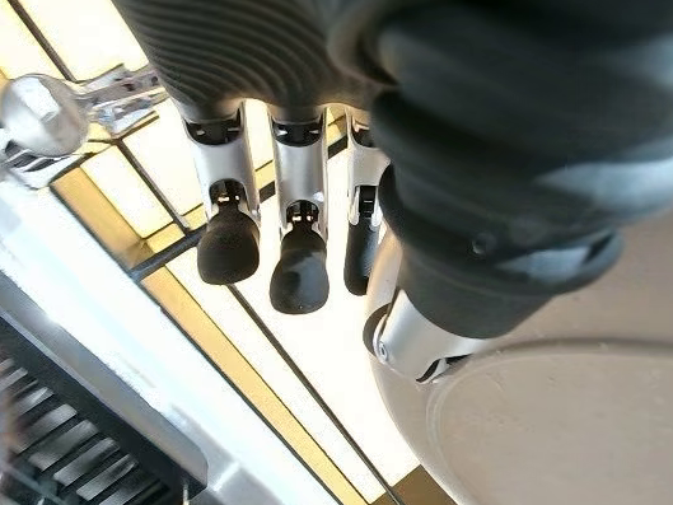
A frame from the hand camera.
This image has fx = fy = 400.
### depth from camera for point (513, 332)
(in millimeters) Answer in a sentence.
That's 103 mm.

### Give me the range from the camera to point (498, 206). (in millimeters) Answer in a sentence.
I'd say 58 mm.

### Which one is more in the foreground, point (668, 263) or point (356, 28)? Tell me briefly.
Point (356, 28).

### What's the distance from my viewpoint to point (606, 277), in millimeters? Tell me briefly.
Roughly 84 mm.

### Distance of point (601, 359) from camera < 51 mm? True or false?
False

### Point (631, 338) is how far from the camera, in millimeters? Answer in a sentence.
The camera is 89 mm from point (631, 338).

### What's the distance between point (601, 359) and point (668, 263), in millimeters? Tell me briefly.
Around 29 mm.

